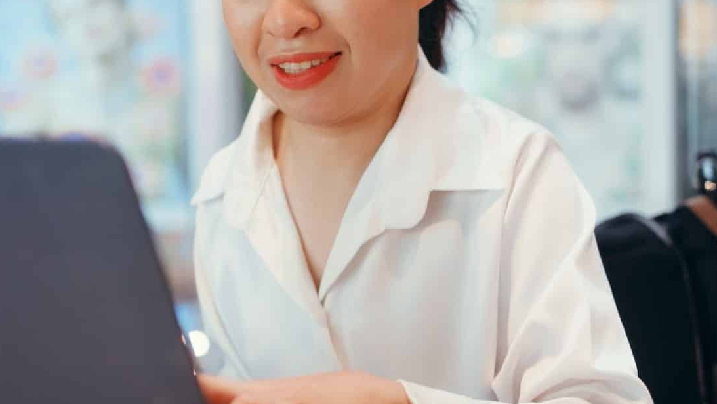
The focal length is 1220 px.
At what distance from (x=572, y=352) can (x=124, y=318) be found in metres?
0.49

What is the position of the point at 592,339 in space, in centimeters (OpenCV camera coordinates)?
(19, 11, 100)

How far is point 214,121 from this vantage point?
3.95 m

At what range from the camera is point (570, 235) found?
1.09 metres

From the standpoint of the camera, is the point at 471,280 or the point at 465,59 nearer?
the point at 471,280

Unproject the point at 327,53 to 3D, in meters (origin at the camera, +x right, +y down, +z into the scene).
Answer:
(-0.03, -0.13, 1.11)

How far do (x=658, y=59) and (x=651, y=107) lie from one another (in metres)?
0.13

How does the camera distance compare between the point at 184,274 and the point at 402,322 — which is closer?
the point at 402,322

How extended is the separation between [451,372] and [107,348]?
615 mm

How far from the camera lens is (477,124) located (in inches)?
47.0

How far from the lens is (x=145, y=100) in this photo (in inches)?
160

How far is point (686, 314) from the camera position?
4.81 ft

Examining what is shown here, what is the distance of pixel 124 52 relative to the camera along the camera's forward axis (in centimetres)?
407

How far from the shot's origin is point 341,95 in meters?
1.13

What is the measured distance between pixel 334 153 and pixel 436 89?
119 millimetres

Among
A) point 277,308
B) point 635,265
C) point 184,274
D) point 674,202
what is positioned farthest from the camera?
point 184,274

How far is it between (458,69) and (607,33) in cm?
46

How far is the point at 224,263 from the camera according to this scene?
1.30 m

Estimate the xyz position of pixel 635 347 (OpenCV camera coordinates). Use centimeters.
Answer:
(34, 18, 147)

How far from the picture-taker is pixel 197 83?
13.0ft

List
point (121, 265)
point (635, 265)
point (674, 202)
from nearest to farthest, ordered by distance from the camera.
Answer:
point (121, 265) → point (635, 265) → point (674, 202)

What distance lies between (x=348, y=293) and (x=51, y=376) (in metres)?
0.55

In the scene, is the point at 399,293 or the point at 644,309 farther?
the point at 644,309
